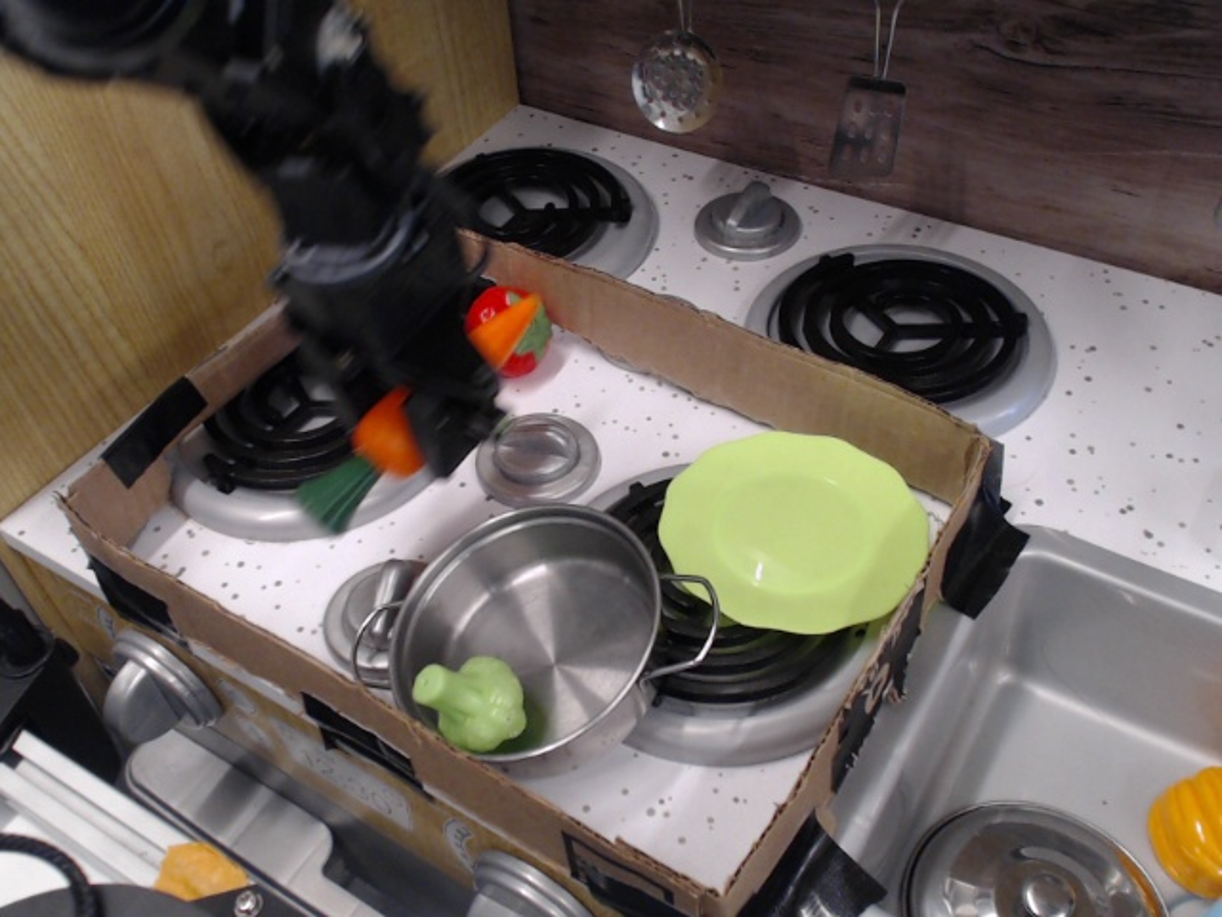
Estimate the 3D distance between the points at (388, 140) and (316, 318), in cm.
8.7
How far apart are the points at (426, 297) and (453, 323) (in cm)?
1.2
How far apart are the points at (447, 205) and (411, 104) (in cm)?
3.8
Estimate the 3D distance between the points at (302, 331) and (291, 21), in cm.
15.0
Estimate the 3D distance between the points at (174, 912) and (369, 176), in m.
0.200
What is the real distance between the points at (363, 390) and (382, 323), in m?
0.069
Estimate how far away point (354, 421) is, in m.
0.437
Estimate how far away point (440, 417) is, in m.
0.389
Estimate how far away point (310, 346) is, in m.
0.406
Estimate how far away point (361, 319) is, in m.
0.368
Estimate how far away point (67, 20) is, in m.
0.213
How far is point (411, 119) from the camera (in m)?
0.344
